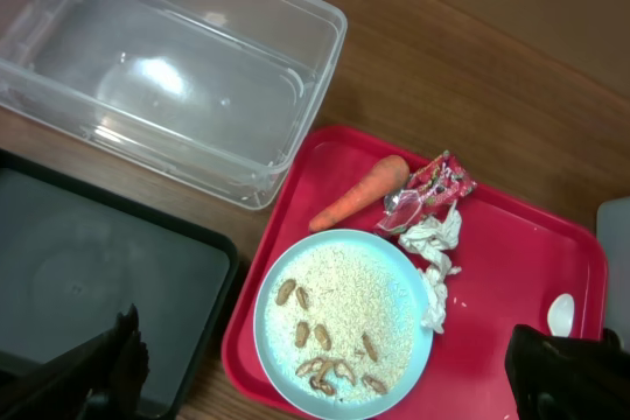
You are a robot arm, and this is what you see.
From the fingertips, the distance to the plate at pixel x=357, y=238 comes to 309 millimeters.
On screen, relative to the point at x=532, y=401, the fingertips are higher.
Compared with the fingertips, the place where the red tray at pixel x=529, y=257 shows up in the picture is higher.
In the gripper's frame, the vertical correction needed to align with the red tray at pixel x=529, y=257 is 181 millimeters down.
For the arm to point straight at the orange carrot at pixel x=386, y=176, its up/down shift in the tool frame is 76 millimeters down.
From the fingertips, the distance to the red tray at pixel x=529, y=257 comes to 443 millimeters.
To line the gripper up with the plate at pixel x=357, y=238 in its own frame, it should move 33 millimeters right and 131 millimeters down.
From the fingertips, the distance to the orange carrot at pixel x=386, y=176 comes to 331 millimeters.
